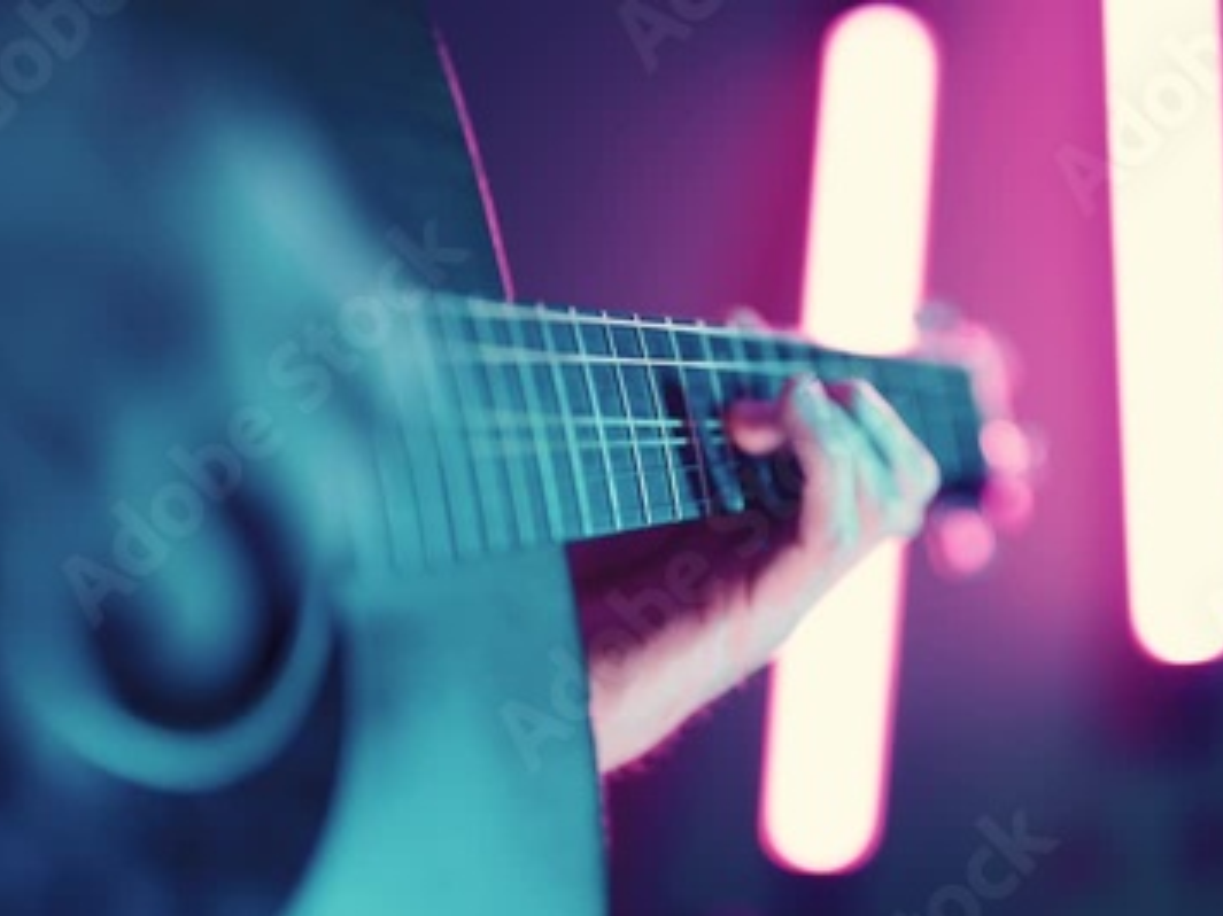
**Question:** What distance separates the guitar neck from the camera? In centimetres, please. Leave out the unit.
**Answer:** 63.3

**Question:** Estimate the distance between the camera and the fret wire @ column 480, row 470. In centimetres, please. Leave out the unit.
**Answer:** 58.2

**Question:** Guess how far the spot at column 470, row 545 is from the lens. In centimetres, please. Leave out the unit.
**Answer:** 57.5

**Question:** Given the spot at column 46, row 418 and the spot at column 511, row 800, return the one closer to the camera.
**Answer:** spot at column 46, row 418

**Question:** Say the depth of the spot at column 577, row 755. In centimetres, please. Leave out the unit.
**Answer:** 59.4

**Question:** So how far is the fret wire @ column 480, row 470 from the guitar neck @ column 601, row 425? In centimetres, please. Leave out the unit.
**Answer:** 5.8

